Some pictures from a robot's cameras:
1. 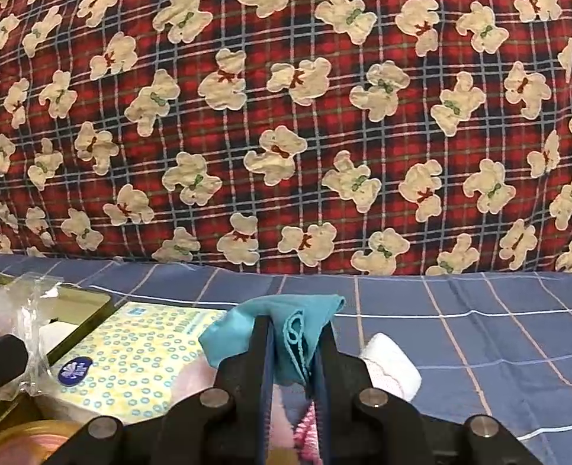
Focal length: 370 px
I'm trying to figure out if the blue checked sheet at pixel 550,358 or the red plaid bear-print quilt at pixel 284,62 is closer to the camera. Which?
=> blue checked sheet
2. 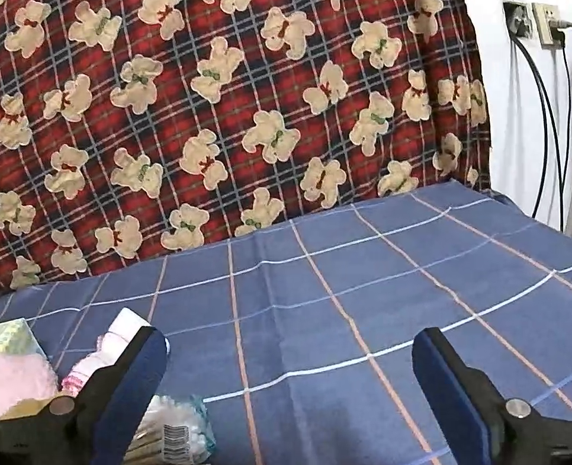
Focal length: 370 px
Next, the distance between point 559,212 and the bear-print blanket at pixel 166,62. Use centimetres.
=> 76.4
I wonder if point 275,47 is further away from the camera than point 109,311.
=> Yes
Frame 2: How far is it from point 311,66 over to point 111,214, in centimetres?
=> 33.3
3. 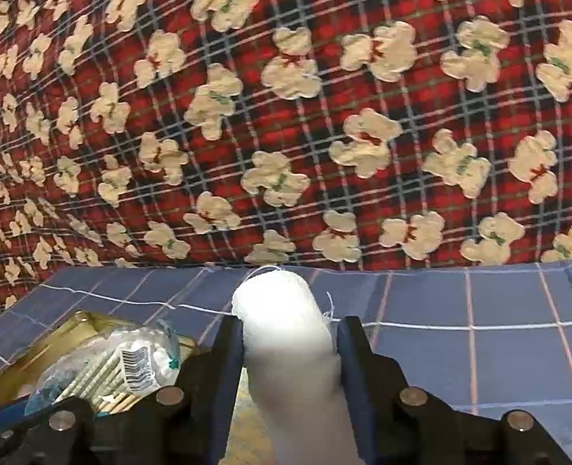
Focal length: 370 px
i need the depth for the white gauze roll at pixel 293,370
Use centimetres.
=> 10.8
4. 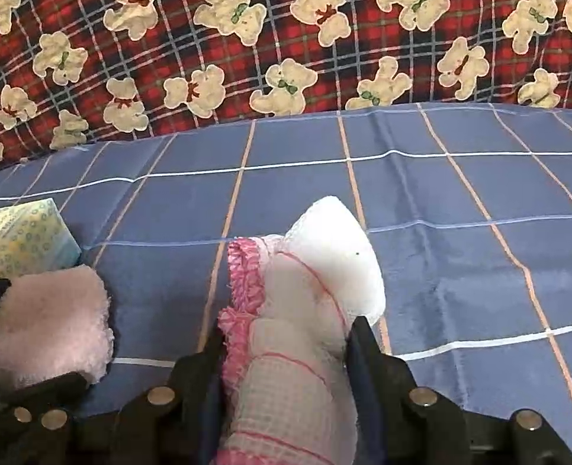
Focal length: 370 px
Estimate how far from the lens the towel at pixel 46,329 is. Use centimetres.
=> 14.3
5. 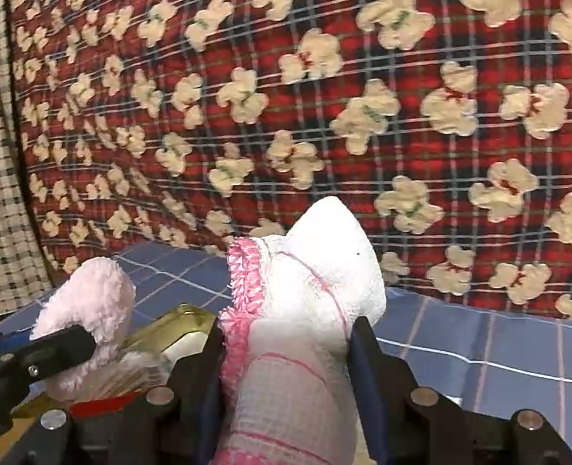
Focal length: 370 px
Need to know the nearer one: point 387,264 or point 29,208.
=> point 387,264
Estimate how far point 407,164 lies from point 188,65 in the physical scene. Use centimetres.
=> 31.8
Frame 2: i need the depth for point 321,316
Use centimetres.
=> 29.6
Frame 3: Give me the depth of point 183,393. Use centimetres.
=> 7.8
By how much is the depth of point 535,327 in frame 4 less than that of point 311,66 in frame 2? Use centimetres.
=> 29.0
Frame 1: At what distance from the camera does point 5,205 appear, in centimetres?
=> 48.9
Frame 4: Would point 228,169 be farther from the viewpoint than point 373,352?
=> Yes
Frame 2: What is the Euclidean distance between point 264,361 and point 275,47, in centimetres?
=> 37.4
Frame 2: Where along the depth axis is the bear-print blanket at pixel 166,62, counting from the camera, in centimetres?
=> 40.7
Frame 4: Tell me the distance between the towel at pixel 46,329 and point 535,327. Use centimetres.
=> 24.2
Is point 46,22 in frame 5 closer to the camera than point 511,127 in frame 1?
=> No
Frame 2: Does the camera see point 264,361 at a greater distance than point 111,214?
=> No
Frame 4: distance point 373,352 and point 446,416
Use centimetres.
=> 3.2
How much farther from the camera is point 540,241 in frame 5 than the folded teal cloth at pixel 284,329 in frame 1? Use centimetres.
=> 23.1
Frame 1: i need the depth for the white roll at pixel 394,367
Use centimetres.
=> 22.2
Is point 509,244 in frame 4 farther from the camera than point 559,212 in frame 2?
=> No
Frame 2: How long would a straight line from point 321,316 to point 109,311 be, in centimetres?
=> 23.8
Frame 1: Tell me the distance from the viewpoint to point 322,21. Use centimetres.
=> 37.5
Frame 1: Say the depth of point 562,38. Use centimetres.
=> 33.2
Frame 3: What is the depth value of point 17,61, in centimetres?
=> 43.7
